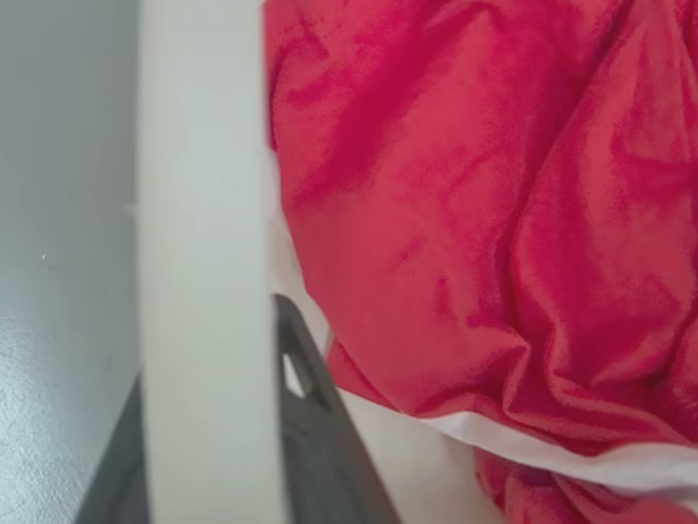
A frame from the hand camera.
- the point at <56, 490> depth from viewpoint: 0.186 metres
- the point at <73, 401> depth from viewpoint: 0.185 metres
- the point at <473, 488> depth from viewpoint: 0.206 metres
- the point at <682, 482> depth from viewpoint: 0.169 metres
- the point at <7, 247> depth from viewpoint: 0.173 metres
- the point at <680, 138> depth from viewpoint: 0.176 metres
